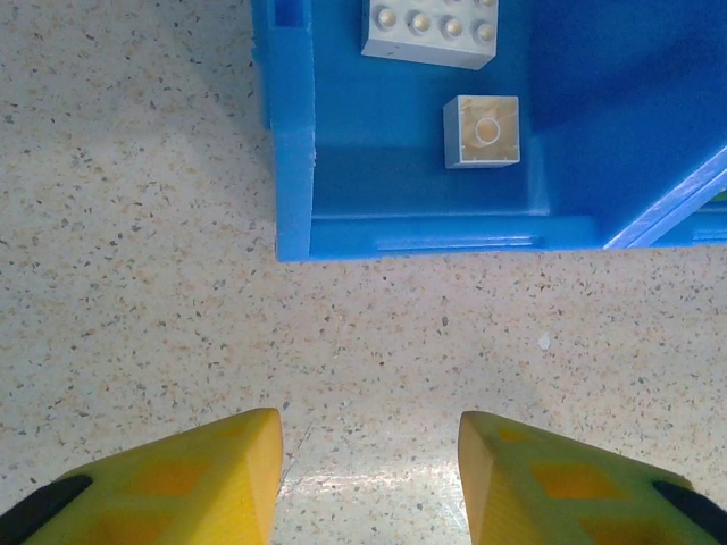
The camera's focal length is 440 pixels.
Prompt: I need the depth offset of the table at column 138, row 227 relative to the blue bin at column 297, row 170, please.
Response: by 3.3in

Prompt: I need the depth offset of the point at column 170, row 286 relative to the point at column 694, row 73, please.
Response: by 2.5in

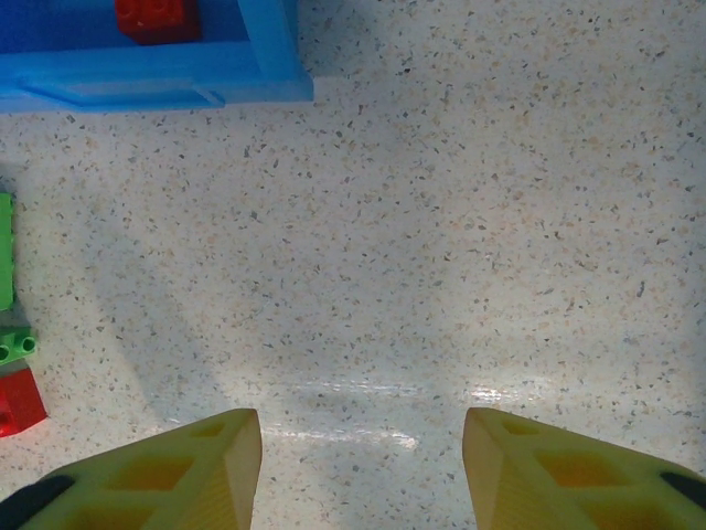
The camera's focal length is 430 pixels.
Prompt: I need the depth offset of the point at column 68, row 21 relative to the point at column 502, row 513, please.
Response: by 5.7in

